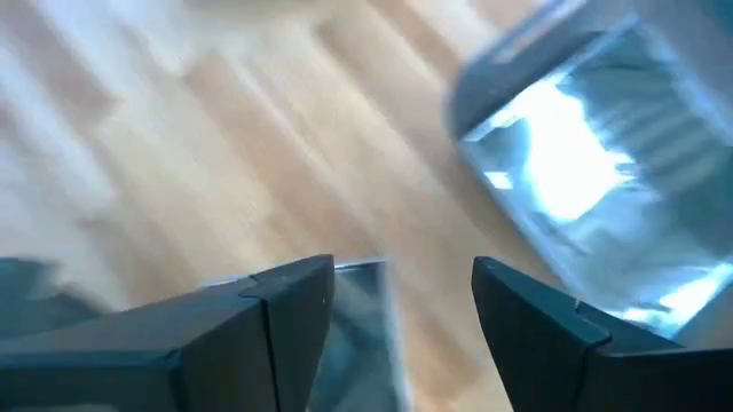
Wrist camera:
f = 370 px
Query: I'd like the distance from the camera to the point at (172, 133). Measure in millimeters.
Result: I'd say 254 mm.
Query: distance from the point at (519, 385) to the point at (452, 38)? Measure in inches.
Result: roughly 8.2 in
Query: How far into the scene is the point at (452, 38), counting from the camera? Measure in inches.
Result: It's about 9.0 in away.
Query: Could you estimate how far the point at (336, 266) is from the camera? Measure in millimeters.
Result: The depth is 239 mm.
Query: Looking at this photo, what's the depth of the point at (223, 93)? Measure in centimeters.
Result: It's about 24.9 cm away.
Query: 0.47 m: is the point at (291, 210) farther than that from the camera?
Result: No
